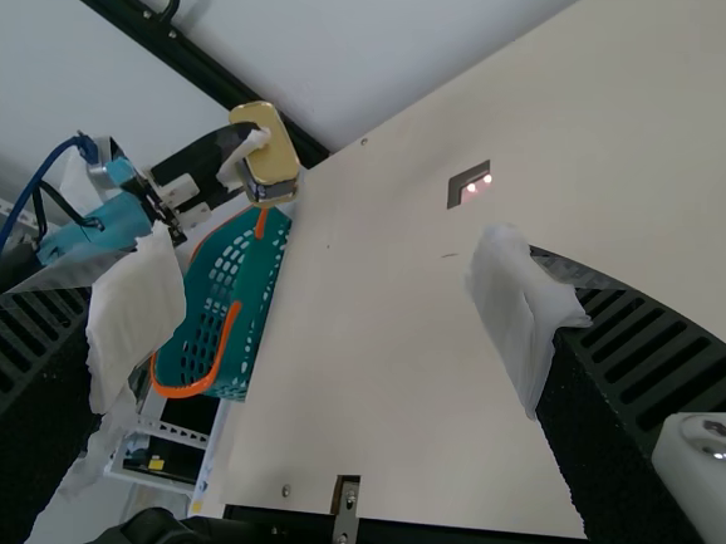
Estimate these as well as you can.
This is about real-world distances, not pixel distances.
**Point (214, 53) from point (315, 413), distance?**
My estimate is 61.2 cm.

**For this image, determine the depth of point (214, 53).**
Roughly 81.7 cm.

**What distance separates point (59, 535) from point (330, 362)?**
Approximately 241.7 cm.

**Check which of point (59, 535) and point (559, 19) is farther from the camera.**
I'd go with point (59, 535).

